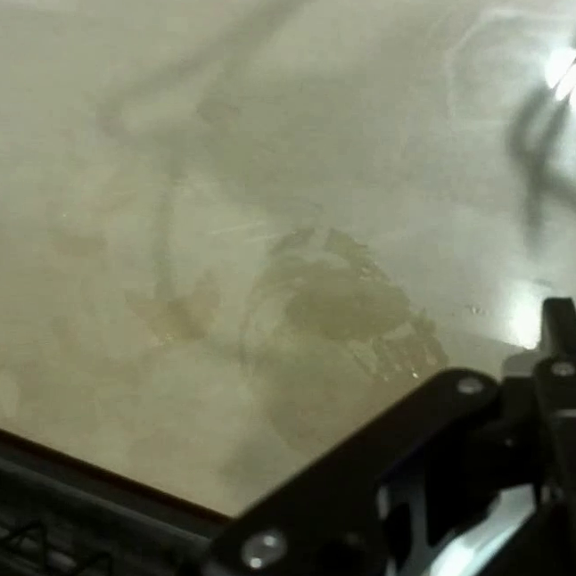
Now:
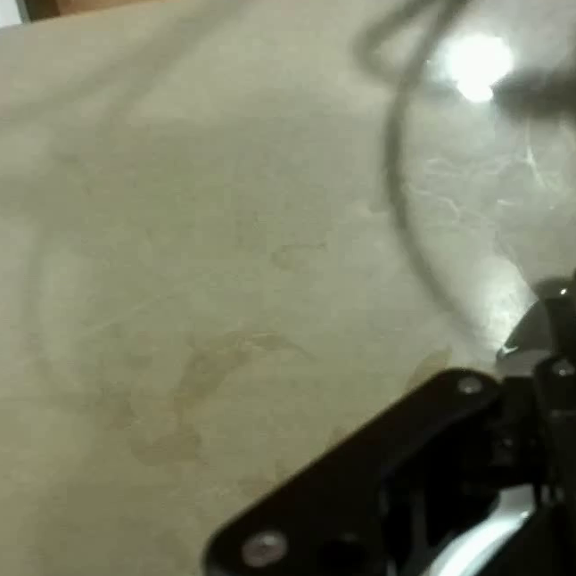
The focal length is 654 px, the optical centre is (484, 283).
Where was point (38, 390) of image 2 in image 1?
out of view
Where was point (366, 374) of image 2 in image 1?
[243, 231]
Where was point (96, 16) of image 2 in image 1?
out of view
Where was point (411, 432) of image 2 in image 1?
on the gripper
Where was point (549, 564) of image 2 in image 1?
on the gripper
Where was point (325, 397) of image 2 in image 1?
[206, 241]
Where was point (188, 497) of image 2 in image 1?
[83, 292]
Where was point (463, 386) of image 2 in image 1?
on the gripper
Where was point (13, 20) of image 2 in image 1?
out of view
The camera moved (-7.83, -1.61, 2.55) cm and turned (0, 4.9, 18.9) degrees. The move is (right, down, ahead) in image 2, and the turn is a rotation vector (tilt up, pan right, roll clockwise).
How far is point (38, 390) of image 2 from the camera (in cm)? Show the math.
Same point in image 1: out of view, so can't triangulate
Depth by eye: about 24.9 cm
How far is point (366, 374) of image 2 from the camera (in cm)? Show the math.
Same point in image 1: (243, 231)
Lens distortion: small
Without the rotation = (243, 231) rotated by (0, -4.9, -18.9) degrees = (174, 322)
Parallax in x = 174 - 366 = -192 px
Pixels from centre = 174 - 484 = -310 px
Depth = (focal length * move right - pixels from centre * move ahead) / parallax = (654 * (-7.83) - (-310) * 2.55) / (-192) = (-5120.82 - (-790.5)) / (-192) = -4330.32 / (-192) = 22.6 cm
